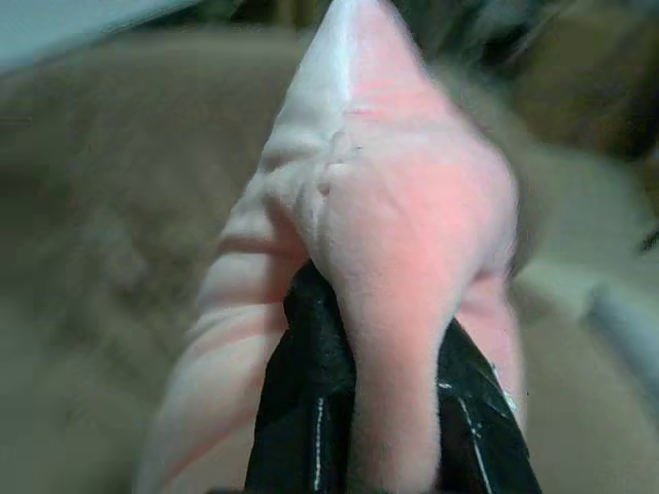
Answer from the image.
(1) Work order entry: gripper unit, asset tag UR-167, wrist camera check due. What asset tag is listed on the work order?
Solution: The asset tag is UR-167.
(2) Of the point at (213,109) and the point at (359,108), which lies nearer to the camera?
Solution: The point at (359,108)
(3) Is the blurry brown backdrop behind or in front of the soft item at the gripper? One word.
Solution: Behind
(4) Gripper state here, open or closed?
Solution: It's partly closed, with soft fabric pinched between the fingers.
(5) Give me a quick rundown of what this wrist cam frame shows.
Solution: A soft, plush-looking pink item fills the middle of the view, with black gripper fingers pressed against it at the bottom. The background is blurry, mostly brownish and beige, with darker areas near the top.
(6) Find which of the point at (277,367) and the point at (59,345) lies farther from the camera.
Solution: The point at (59,345)
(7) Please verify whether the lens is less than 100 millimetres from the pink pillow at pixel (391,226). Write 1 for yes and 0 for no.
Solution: 1
